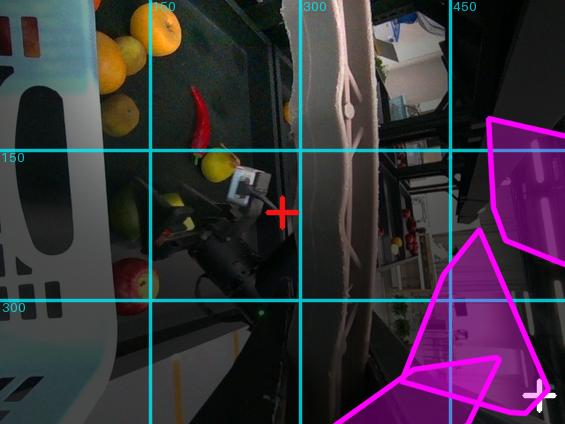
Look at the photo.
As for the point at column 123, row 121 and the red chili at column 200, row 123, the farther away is the red chili at column 200, row 123.
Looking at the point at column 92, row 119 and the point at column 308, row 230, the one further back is the point at column 92, row 119.
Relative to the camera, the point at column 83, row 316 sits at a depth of 23 cm.
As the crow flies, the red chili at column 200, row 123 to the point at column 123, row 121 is 23 cm.
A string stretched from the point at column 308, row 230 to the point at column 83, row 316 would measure 22 cm.
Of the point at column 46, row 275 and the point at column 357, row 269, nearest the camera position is the point at column 357, row 269.
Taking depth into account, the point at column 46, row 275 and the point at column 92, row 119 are 11 cm apart.
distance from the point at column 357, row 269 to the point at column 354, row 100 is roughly 3 cm
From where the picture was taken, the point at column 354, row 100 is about 7 cm away.
